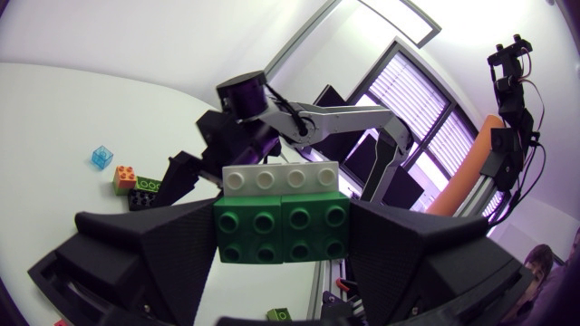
Input: Distance of the white brick @ (283, 177) relative to the green brick @ (282, 230)?
Options: 3 mm | 15 mm | 30 mm | 7 mm
Output: 30 mm
Input: Tell me the distance between the surface at (334, 192) and the surface at (276, 180).
Options: 33 mm | 20 mm
Output: 33 mm
Input: between the white brick @ (283, 177) and the surface at (223, 151) which is further from camera
Options: the surface at (223, 151) | the white brick @ (283, 177)
Output: the surface at (223, 151)
Input: The surface at (285, 33) or the green brick @ (282, 230), farther from camera?
Options: the surface at (285, 33) | the green brick @ (282, 230)
Output: the surface at (285, 33)
